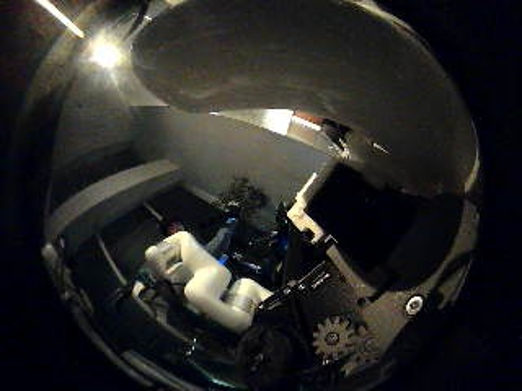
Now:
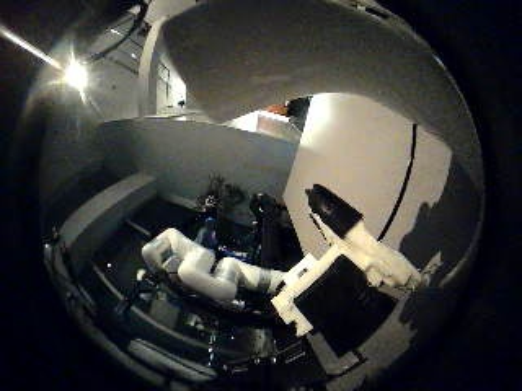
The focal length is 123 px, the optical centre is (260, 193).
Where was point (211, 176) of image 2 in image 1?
[235, 175]
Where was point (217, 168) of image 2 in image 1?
[243, 167]
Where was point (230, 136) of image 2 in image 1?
[260, 136]
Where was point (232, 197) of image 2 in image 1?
[254, 200]
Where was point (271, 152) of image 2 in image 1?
[302, 159]
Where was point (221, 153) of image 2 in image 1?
[249, 153]
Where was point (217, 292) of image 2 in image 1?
[229, 322]
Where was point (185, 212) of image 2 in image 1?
[205, 209]
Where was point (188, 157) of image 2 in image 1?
[215, 152]
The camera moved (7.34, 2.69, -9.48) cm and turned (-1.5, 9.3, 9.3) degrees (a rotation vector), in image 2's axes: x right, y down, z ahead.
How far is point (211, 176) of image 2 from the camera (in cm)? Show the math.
Match in image 1: (235, 175)
Lens distortion: small
With the camera's turn undone = (235, 175) rotated by (1.5, -9.3, -9.3) degrees = (210, 177)
Shift in x = 210 - 211 = -1 px, too small to triangulate
Depth ~ 235.5 cm
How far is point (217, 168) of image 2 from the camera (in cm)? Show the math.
Match in image 1: (243, 167)
Lens distortion: small
With the camera's turn undone = (243, 167) rotated by (1.5, -9.3, -9.3) degrees = (217, 167)
Shift in y = 167 - 168 = -1 px, too small to triangulate
Depth ~ 224.1 cm
